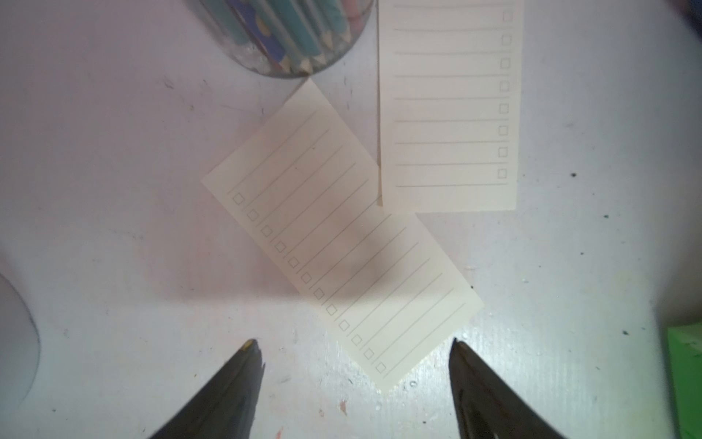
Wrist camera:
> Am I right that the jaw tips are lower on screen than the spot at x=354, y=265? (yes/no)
Yes
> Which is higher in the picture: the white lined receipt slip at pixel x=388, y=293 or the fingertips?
The white lined receipt slip at pixel x=388, y=293
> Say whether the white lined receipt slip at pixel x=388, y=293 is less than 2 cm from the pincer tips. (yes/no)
No
